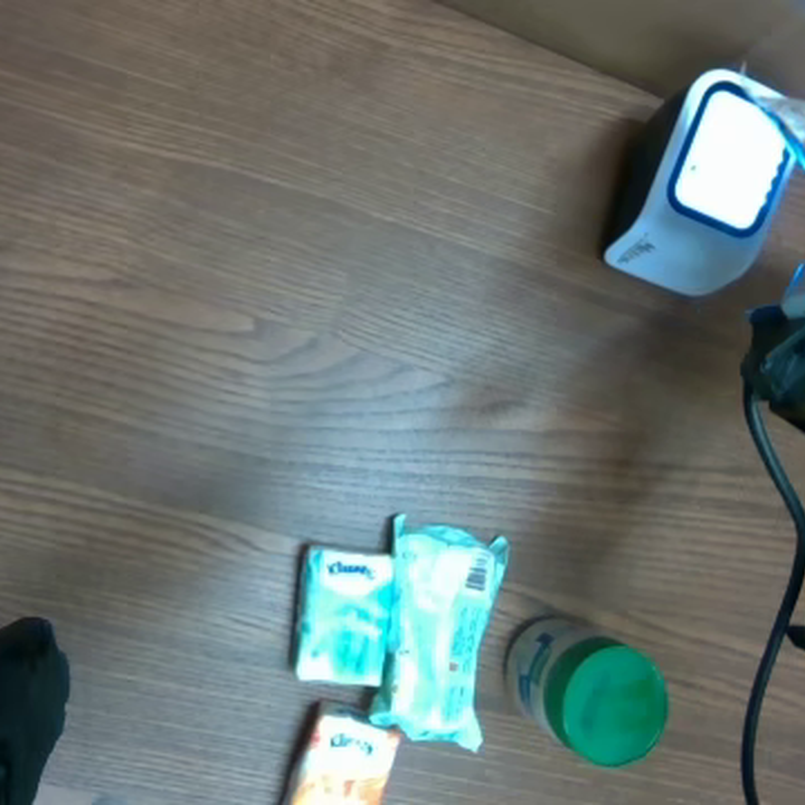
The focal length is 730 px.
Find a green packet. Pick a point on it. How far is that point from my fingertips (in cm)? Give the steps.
Where the fingertips would meet: at (409, 661), depth ≈ 9.5 cm
Green packet: at (450, 569), depth ≈ 44.3 cm
Forward = object depth − fingertip depth = 44.3 − 9.5 = 34.8 cm
Right of the fingertips ≈ 2.1 cm
Down from the fingertips ≈ 6.6 cm
Distance = √(forward² + right² + down²) = √(34.8² + 2.1² + 6.6²) = 35.5 cm
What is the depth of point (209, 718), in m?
0.420
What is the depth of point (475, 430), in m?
0.480
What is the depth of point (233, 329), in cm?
44.5
